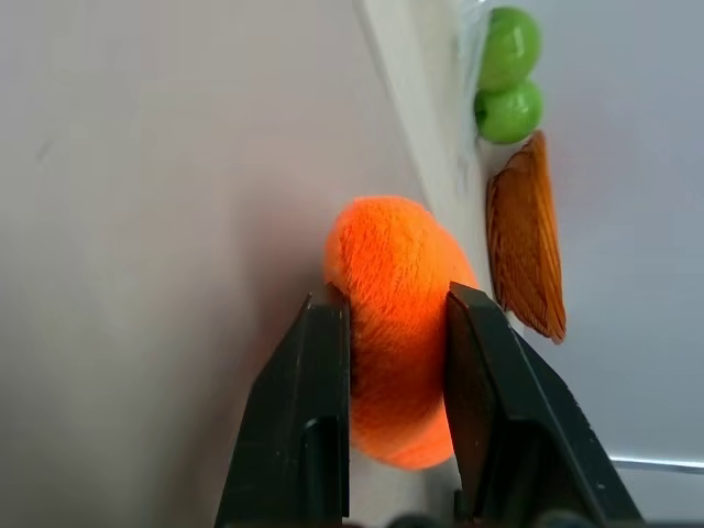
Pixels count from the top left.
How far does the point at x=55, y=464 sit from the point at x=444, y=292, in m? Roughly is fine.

That's roughly 0.07 m.

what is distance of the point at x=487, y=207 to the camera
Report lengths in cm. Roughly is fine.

That's 43 cm.

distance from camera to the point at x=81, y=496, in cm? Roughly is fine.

It's 6 cm away.

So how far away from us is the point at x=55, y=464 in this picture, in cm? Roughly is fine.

Looks like 6 cm.

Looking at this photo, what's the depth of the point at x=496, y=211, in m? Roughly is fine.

The camera is 0.43 m from the point at x=496, y=211.

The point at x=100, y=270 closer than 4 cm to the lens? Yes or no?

No

